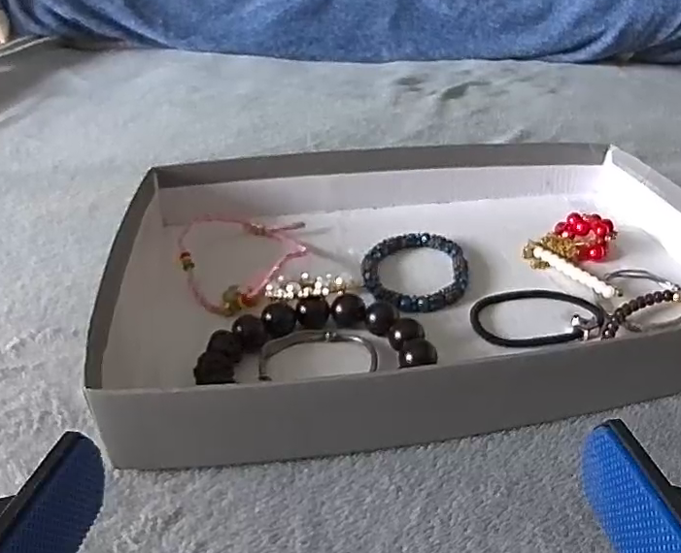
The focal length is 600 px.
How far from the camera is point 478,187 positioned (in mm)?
357

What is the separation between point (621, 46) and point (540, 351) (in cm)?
85.9

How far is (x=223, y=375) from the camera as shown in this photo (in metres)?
0.212

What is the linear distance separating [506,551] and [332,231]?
20.7cm

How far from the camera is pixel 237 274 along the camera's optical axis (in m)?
0.289

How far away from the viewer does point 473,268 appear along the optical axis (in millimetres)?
293

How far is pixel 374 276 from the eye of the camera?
0.278 m

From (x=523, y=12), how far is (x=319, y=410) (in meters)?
0.869

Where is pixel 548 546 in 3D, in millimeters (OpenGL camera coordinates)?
(61, -80, -157)

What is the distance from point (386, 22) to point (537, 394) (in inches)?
31.14

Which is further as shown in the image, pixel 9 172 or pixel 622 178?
pixel 9 172

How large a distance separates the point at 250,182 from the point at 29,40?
2.252ft

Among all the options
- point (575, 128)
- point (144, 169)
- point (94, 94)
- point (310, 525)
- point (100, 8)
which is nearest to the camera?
point (310, 525)

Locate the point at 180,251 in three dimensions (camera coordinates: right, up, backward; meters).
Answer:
(-0.084, 0.013, -0.306)

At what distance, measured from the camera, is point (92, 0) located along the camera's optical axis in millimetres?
808

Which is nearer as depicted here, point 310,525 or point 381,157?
point 310,525

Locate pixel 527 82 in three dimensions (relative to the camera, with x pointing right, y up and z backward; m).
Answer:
(0.227, 0.235, -0.677)

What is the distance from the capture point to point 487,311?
261 millimetres

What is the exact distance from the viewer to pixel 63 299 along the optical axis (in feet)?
0.883

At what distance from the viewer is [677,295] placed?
0.835ft

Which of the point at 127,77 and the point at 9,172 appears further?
the point at 127,77

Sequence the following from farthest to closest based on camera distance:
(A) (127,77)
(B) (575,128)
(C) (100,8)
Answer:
1. (C) (100,8)
2. (A) (127,77)
3. (B) (575,128)

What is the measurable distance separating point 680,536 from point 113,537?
152mm
